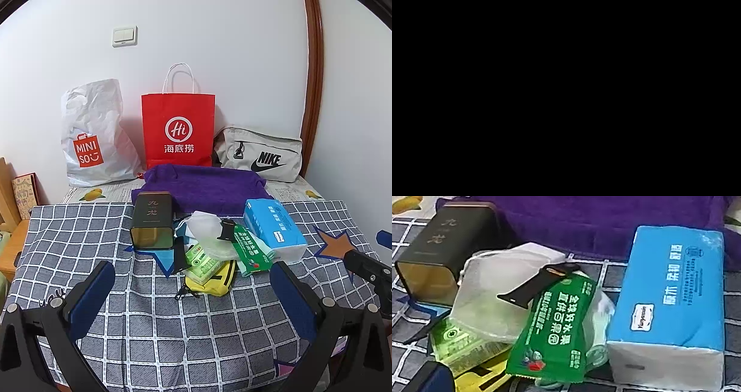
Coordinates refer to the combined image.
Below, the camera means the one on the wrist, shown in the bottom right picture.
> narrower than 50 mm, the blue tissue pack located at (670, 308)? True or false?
False.
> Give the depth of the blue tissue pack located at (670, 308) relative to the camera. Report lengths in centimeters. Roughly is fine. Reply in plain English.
The distance between the lens and the blue tissue pack located at (670, 308) is 30 cm.
